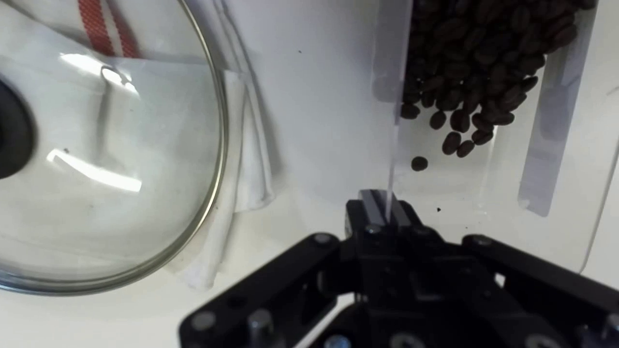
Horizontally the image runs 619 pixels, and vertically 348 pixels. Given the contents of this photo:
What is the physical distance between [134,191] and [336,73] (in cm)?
14.0

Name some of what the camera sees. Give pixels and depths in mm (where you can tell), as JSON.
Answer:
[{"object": "clear plastic container", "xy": [556, 140]}, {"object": "white cloth", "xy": [251, 183], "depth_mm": 222}]

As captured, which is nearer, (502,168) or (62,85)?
(62,85)

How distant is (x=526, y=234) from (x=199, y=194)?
243 millimetres

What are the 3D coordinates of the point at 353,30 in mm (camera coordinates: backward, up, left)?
(-206, 84, -26)

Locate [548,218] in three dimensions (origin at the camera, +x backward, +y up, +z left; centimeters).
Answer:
(-26.8, -3.3, -18.0)

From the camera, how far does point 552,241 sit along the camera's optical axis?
0.908ft

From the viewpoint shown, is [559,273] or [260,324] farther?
[559,273]

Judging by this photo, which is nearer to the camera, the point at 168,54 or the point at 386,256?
the point at 386,256

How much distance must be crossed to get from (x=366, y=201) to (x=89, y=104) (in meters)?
0.151

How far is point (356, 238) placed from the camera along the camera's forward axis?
13.2 cm

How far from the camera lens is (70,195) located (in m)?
0.205

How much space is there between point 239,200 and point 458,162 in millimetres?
149

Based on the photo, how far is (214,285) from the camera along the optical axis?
268mm

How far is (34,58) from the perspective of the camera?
174mm

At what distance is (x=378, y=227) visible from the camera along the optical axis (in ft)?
0.428

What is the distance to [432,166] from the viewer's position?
243 millimetres

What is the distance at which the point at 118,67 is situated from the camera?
18.6cm
